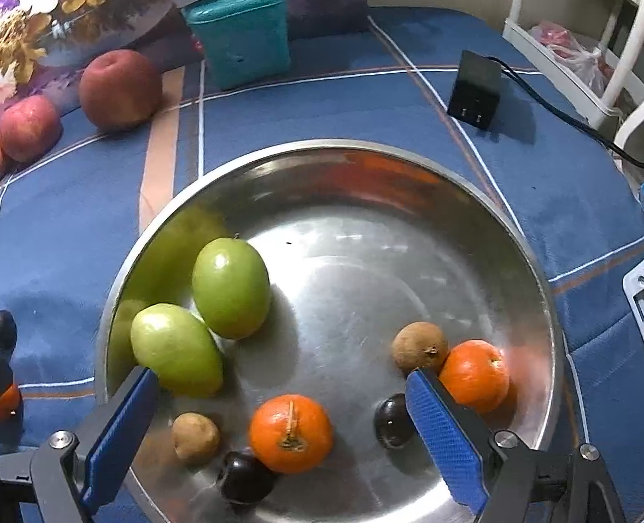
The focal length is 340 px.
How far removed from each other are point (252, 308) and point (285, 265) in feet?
0.145

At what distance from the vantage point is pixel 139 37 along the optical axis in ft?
0.804

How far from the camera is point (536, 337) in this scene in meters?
0.140

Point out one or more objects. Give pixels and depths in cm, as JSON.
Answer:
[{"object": "steel bowl", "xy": [472, 242], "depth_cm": 17.3}, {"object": "teal box", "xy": [238, 35], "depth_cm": 21.5}, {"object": "black adapter", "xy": [473, 90], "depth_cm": 20.8}]

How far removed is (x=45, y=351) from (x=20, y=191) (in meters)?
0.183

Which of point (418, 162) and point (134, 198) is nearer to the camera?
point (418, 162)

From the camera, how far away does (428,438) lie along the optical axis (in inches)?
3.56

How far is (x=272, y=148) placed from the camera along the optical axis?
180mm

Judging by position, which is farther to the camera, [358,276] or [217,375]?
[358,276]

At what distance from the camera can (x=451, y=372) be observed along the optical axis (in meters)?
0.136

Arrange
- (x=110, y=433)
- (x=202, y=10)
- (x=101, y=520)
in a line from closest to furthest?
(x=110, y=433), (x=101, y=520), (x=202, y=10)

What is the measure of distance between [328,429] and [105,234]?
0.186 m

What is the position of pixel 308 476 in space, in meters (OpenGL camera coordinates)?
(-0.004, -0.102, -0.137)

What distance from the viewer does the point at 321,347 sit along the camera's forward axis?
165mm

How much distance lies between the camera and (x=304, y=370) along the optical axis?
16.0 cm

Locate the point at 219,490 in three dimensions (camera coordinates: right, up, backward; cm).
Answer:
(-4.3, -10.2, -11.9)

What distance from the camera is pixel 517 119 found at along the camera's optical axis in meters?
0.242

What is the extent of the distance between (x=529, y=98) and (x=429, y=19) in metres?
0.171
